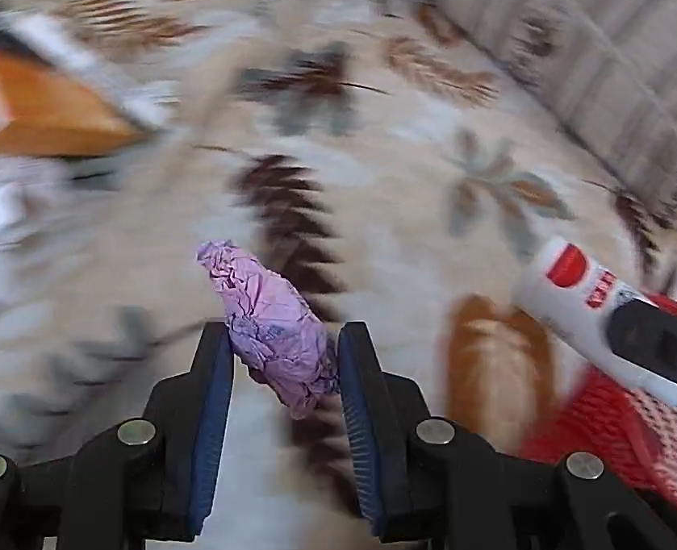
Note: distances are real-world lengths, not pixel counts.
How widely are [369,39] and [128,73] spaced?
28.5 cm

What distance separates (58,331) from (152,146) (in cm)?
14.6

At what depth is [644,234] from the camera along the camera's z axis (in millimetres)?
452

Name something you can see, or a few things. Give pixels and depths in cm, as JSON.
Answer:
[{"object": "crumpled purple wrapper", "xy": [269, 326], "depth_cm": 11.7}, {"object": "white spray bottle", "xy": [572, 285], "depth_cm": 15.4}]

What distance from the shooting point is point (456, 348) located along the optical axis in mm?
277

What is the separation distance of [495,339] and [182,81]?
11.48 inches

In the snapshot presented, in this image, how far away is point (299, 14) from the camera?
1.618 feet

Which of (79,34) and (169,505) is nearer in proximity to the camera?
(169,505)

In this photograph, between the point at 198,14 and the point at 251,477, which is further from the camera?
the point at 198,14

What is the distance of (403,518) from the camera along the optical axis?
0.071m

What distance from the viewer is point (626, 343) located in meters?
0.137

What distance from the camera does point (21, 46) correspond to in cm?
22.4

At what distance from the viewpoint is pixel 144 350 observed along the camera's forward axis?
0.693 feet

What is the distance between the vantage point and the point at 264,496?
0.645ft

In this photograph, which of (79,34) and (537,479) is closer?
(537,479)

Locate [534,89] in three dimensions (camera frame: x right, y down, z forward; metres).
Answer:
(0.249, -0.221, 0.552)

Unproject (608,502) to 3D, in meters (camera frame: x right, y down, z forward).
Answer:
(0.042, 0.036, 0.063)
